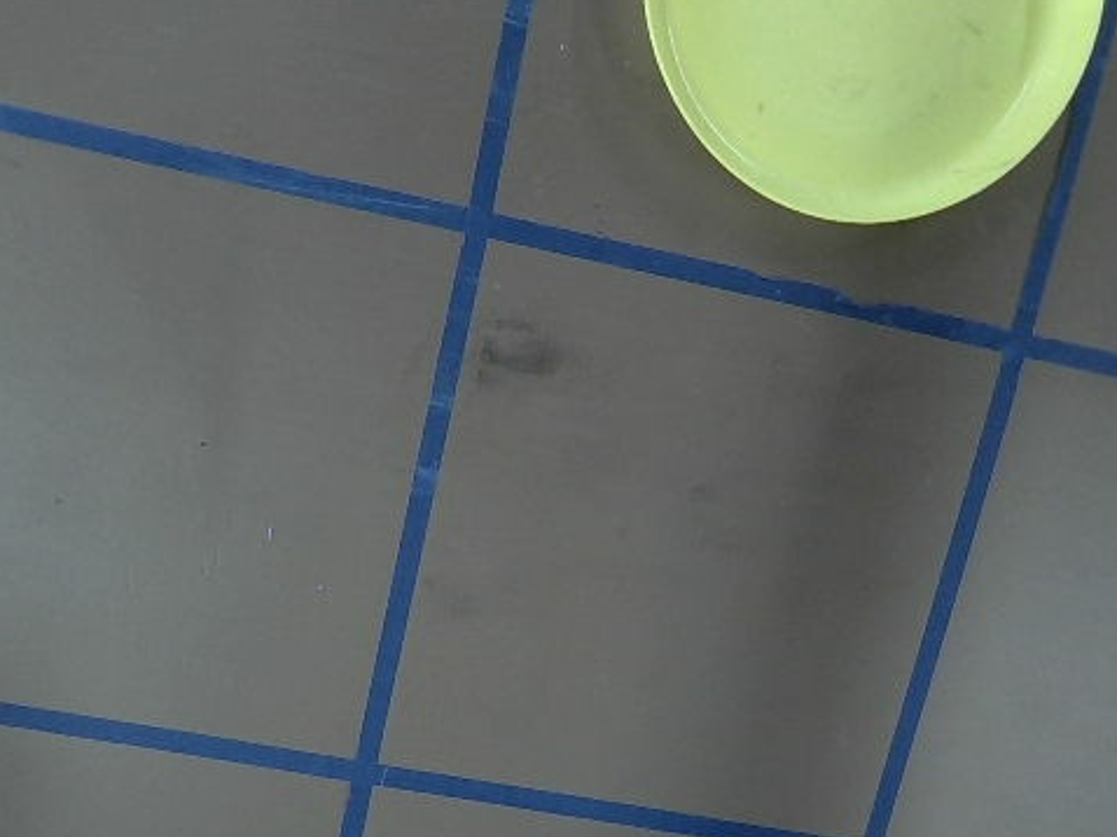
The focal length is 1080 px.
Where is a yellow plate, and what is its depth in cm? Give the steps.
Location: (872, 92)
Edges: (674, 105), (1069, 105)
Span in pixels = 1069 - 674 = 395 px
Actual span ≈ 16.0 cm
Distance from the camera = focal length * actual span / span in pixels = 1080 * 16.0 / 395 = 43.7 cm
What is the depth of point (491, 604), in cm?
46.7
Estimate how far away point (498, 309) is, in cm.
44.2
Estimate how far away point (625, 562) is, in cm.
46.8
